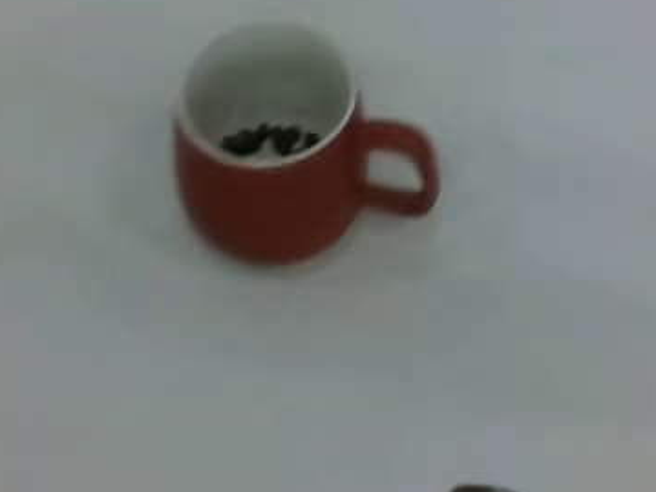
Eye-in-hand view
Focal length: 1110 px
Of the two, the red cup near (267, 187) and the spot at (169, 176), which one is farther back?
the spot at (169, 176)

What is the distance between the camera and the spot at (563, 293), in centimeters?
around 52.9 cm

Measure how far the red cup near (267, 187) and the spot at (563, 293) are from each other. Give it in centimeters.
around 15.3 cm

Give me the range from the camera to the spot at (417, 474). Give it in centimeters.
around 48.5 cm

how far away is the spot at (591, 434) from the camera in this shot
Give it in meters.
around 0.495 m

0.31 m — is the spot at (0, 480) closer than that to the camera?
no

